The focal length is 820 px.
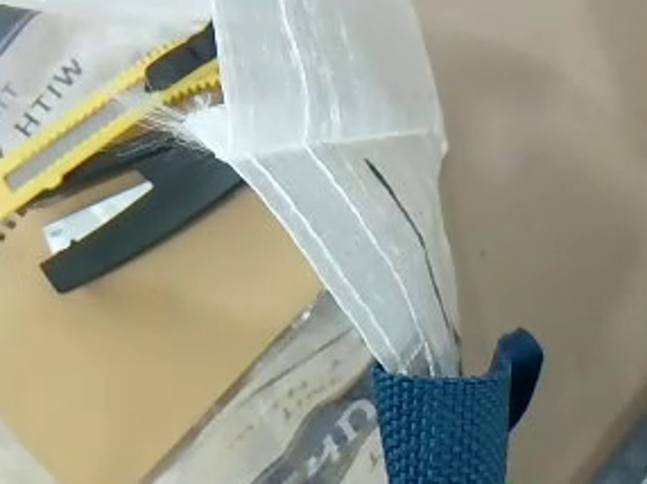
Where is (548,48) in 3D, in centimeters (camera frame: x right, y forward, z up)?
(10.3, 36.9, 9.3)

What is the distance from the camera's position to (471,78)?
373mm

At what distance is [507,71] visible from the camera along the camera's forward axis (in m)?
0.371

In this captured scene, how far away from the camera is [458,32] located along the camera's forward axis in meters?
0.373

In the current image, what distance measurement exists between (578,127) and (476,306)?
0.097 m

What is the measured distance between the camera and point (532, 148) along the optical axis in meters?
0.372

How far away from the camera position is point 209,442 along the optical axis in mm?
388

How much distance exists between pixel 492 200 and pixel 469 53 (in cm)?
7.0

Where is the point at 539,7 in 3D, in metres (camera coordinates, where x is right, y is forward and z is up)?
(0.099, 0.369, 0.113)

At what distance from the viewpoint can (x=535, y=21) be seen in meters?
0.369

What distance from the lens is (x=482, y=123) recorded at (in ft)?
1.224

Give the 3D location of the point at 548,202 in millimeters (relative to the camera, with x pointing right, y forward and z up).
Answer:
(104, 372, 20)

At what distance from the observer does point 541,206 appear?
1.223 ft

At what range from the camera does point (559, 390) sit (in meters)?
0.375
